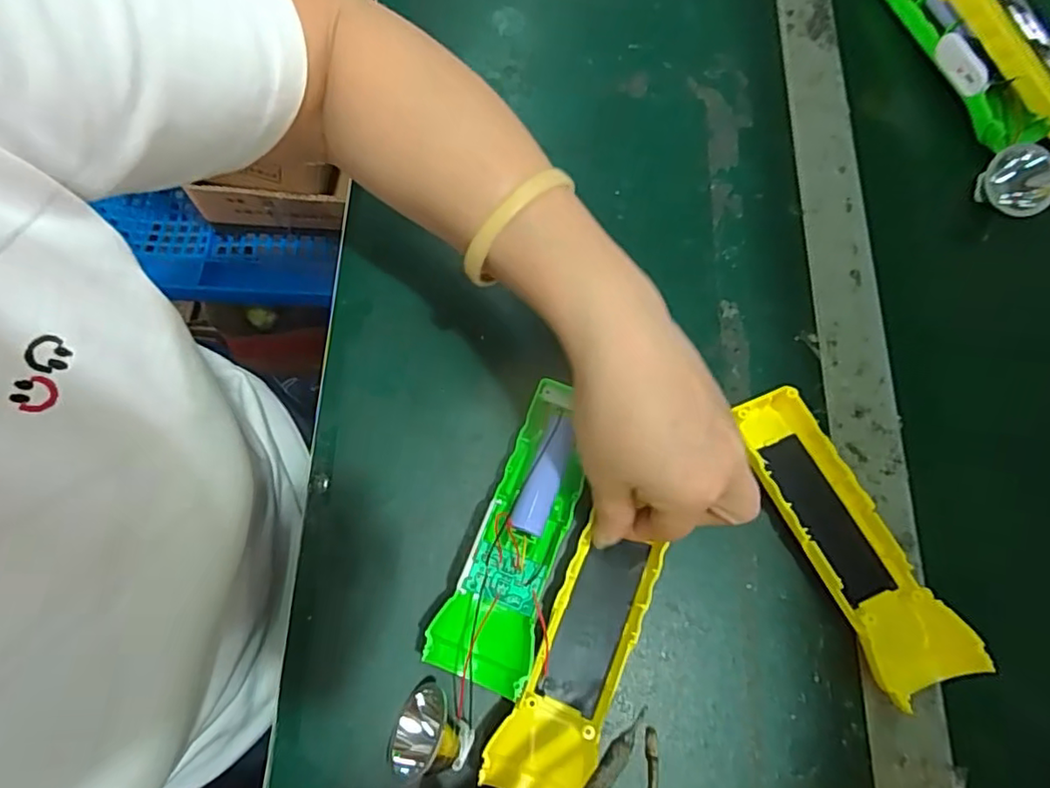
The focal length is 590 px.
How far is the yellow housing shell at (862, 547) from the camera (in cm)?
31.6
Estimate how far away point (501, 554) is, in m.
0.297
